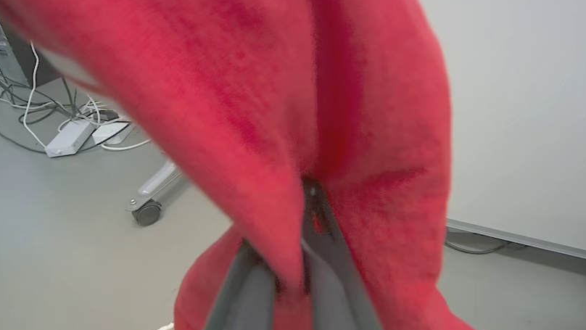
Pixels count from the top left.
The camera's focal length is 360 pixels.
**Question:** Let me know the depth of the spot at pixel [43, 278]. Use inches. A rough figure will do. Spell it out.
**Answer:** Twenty-eight inches.

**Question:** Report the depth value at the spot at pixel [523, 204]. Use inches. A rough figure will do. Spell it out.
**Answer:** Twenty-four inches.

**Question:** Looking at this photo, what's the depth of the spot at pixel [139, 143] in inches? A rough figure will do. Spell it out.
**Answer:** Forty-four inches.

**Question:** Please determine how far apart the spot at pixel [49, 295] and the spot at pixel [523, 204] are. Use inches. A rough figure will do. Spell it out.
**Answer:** Thirty-five inches.

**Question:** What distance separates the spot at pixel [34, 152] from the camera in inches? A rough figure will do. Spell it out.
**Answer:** Forty-five inches.

